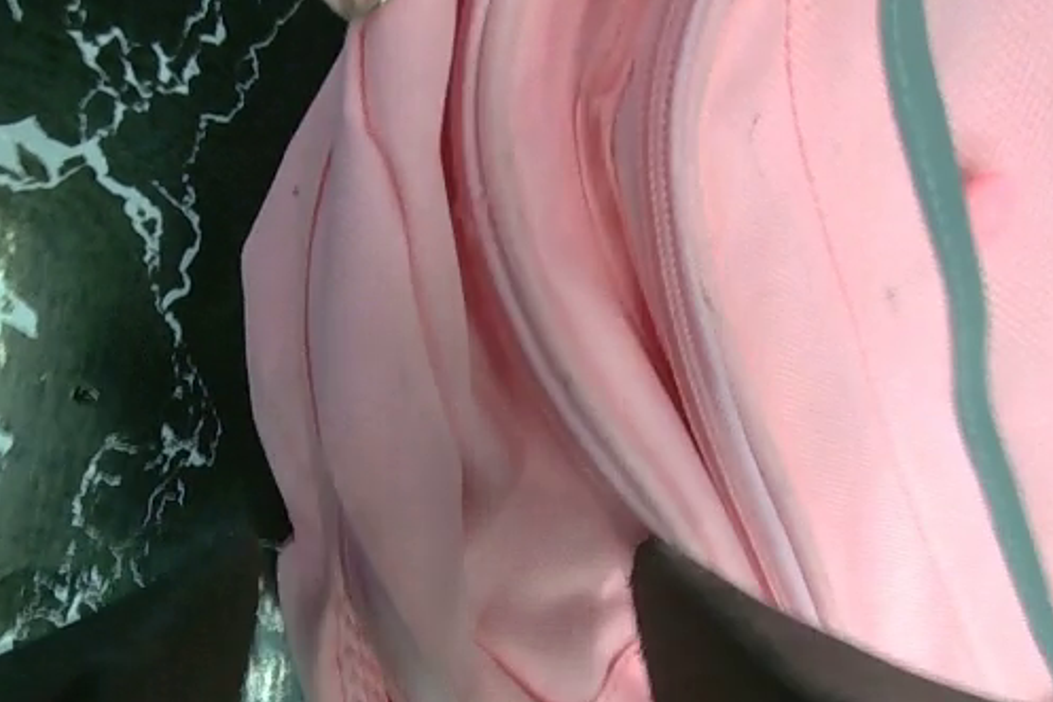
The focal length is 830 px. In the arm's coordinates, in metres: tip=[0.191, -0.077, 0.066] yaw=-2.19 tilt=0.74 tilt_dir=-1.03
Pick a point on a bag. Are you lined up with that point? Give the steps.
Bag: at (634, 247)
Where the gripper would land if lowered straight down: (445, 551)
Error right in the picture: about 0.028 m
Error up in the picture: about 0.054 m
Picture right, in the arm's axes = (cos(yaw), sin(yaw)) = (cos(-2.19), sin(-2.19)) = (-0.580, -0.814)
Picture up, in the arm's axes = (-sin(yaw), cos(yaw)) = (0.814, -0.580)
Move = error right * picture right + error up * picture up = 0.028 * (-0.580, -0.814) + 0.054 * (0.814, -0.580) = (0.028, -0.054) m
Goal = tip + move = (0.191, -0.077) + (0.028, -0.054) = (0.219, -0.131) m
Length of the move = sqrt(0.028^2 + (-0.054)^2) = 0.061 m
Lined up (within 0.02 m)? 0.061 >= 0.02, so no
